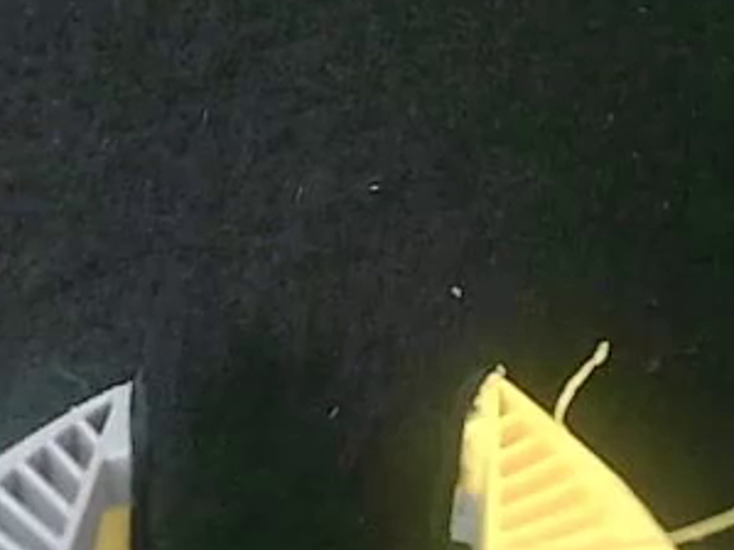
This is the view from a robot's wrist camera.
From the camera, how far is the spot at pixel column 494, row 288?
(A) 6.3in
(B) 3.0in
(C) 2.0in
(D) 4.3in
A
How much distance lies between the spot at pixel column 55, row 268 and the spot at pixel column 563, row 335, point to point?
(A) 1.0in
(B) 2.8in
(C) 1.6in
B
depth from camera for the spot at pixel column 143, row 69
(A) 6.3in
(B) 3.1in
A
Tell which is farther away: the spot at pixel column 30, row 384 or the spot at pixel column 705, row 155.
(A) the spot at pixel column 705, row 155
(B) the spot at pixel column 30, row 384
A
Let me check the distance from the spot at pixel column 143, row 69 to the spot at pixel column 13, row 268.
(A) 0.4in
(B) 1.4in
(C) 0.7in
B
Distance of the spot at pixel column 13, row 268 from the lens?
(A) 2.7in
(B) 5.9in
B
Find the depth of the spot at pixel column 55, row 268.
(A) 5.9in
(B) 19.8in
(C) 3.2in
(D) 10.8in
A
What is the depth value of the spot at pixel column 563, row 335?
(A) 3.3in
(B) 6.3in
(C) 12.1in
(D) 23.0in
B
